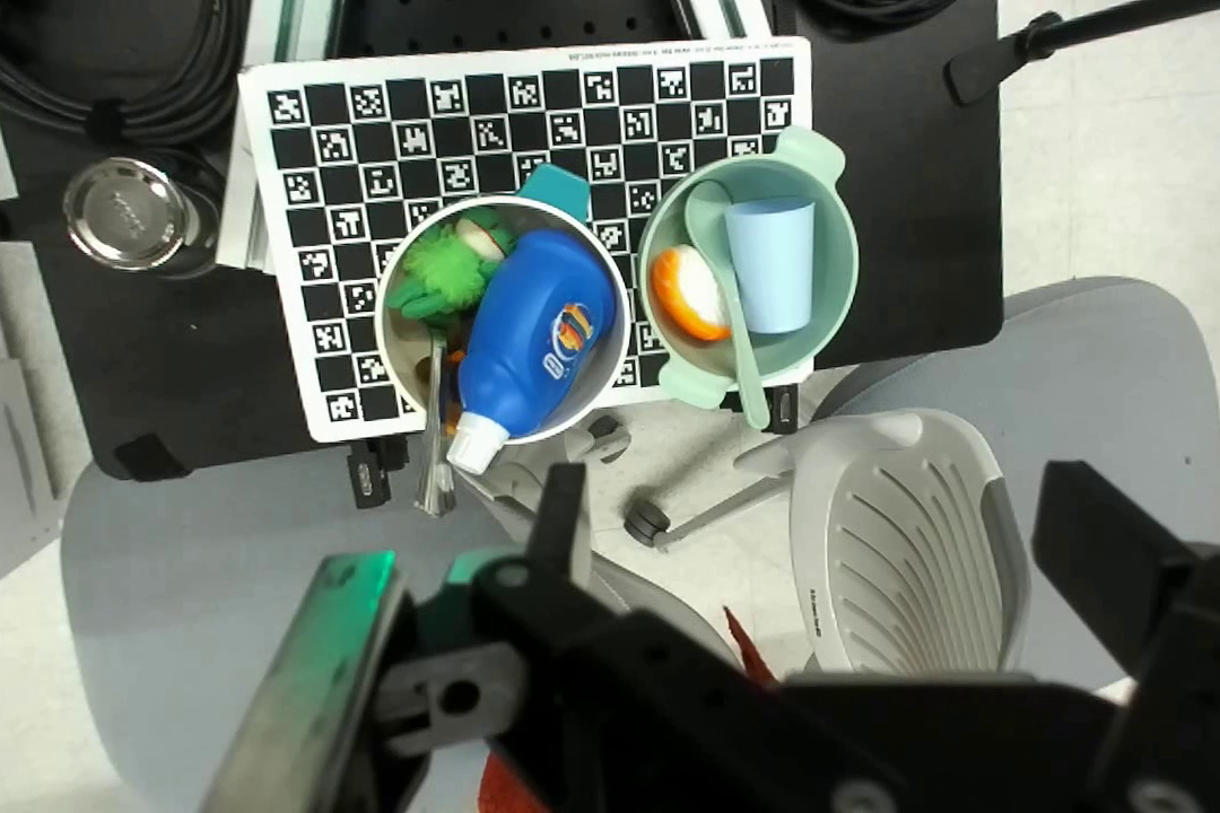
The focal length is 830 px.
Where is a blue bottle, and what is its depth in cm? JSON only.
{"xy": [548, 306], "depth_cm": 46.3}
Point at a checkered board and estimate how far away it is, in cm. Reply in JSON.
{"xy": [392, 137], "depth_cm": 49.8}
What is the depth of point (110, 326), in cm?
53.3
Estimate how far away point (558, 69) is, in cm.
50.9
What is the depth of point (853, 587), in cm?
81.4
